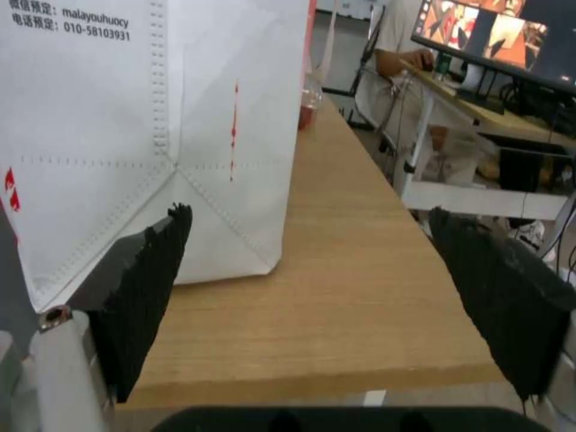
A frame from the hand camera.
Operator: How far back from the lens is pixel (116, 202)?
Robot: Around 8.3 in
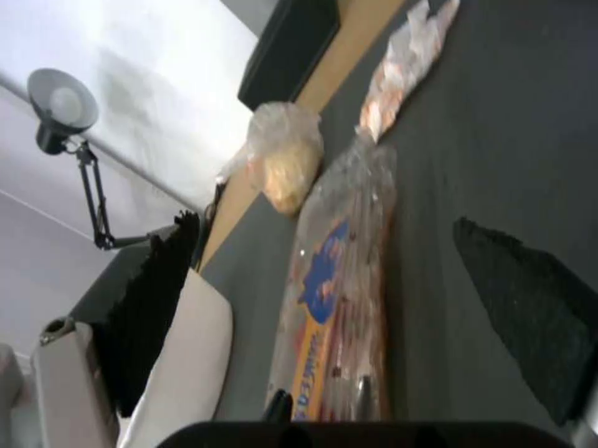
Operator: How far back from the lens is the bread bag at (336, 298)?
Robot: Around 8.3 in
